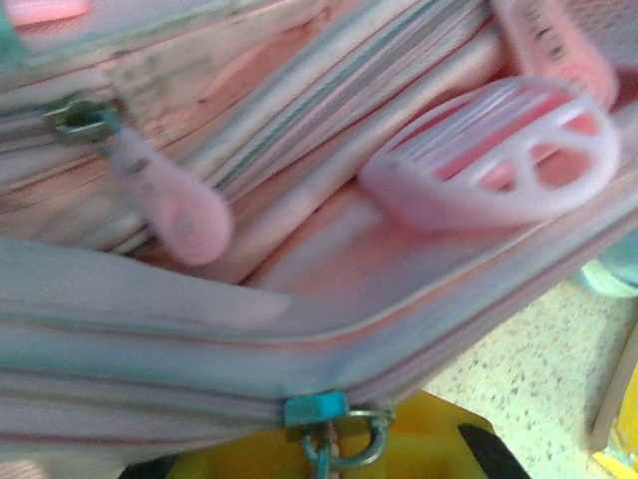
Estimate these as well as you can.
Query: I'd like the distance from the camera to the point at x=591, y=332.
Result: 24.3 cm from the camera.
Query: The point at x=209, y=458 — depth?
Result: About 5.6 cm from the camera.
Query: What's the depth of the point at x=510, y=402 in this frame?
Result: Estimated at 21.1 cm.
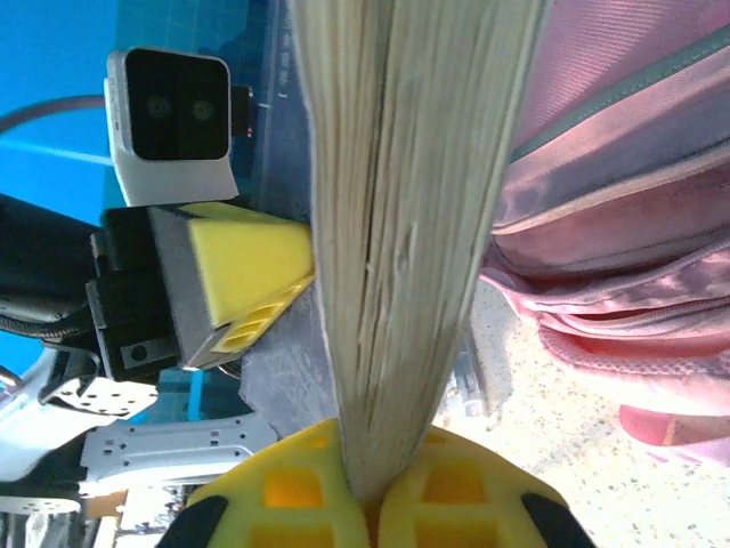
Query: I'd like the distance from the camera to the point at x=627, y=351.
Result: 22.5 cm from the camera.
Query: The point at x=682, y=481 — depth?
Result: About 23.9 cm from the camera.
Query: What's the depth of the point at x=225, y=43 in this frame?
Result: Estimated at 68.4 cm.
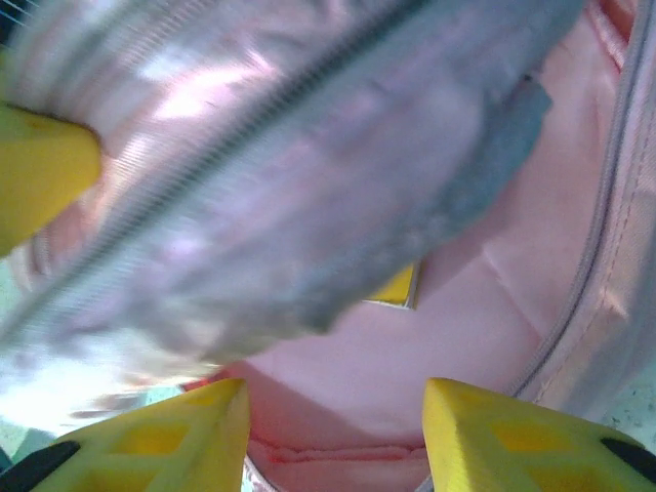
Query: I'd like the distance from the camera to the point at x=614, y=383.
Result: 17.2 cm from the camera.
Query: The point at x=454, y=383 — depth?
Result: About 8.4 cm from the camera.
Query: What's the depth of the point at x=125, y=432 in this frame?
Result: Estimated at 6.9 cm.
